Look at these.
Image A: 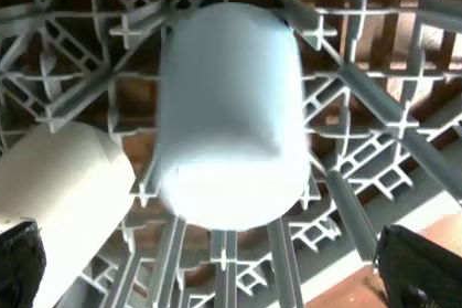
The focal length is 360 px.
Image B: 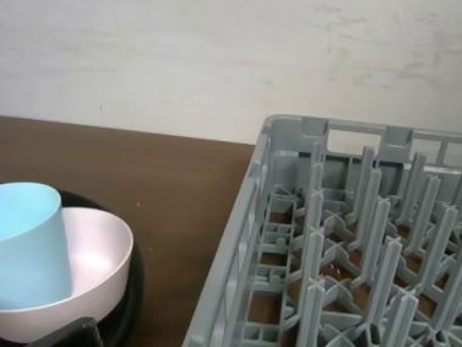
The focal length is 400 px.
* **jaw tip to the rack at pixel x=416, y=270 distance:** 12.2 in
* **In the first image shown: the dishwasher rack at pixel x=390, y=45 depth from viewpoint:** 8.7 in
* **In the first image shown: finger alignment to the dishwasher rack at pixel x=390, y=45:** right by 4.4 in / up by 0.7 in
